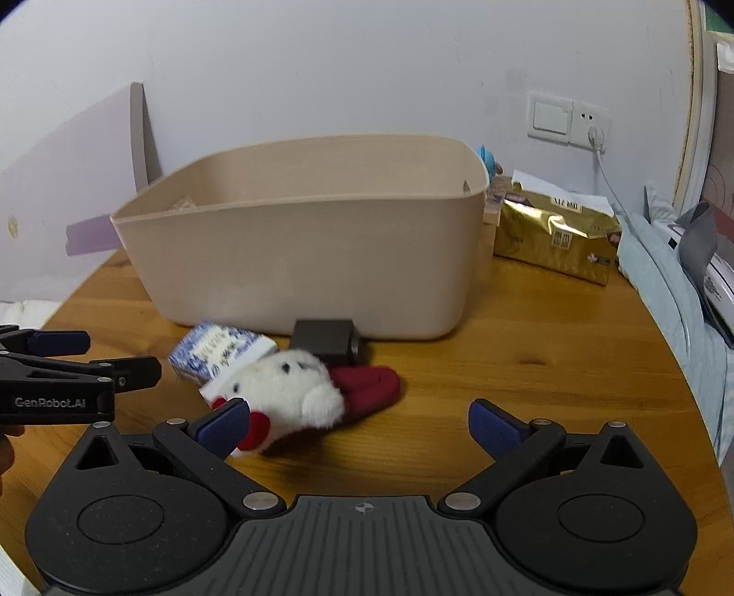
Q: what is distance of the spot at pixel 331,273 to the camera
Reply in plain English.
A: It's 210 mm away.
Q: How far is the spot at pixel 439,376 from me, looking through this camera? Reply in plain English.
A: The depth is 234 mm.
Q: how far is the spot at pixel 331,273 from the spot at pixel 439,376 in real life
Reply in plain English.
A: My estimate is 102 mm.
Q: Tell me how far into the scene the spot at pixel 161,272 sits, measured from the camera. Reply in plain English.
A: It's roughly 233 mm from the lens.
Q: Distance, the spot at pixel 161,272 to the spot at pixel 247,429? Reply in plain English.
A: Somewhere around 179 mm.
